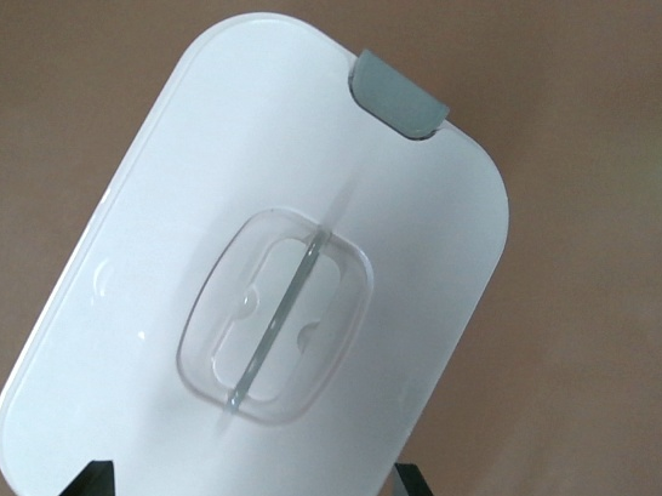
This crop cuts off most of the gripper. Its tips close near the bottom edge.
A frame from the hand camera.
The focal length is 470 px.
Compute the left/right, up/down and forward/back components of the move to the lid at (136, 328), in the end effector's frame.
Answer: 7.7 centimeters left / 3.4 centimeters up / 11.3 centimeters forward
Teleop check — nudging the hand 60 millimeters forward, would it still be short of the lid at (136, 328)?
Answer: Yes
